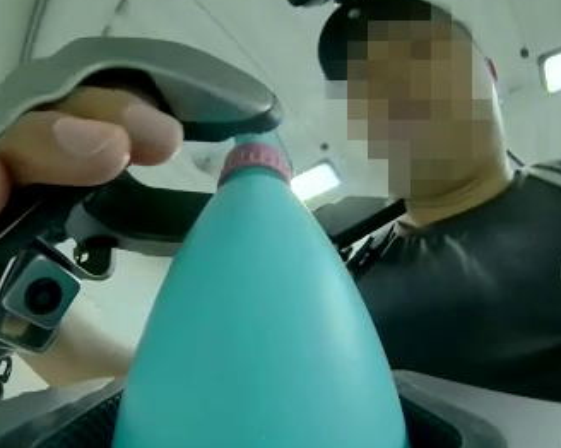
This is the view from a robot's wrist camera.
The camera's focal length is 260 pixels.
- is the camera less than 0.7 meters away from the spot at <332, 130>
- no
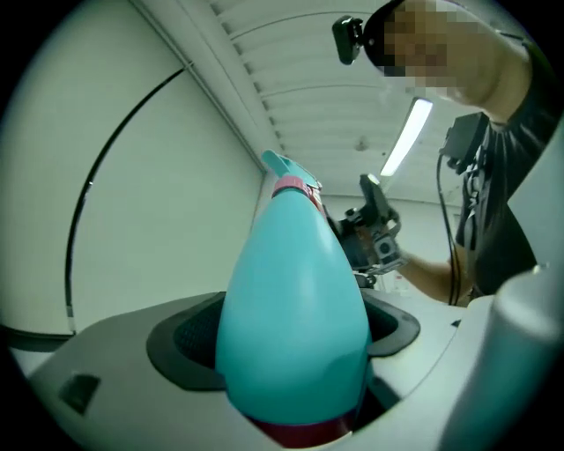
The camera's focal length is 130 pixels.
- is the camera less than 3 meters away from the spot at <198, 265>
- yes
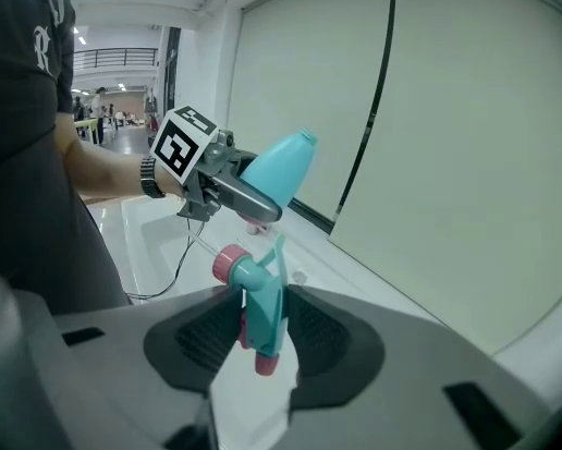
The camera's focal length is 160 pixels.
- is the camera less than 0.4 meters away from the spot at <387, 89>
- no
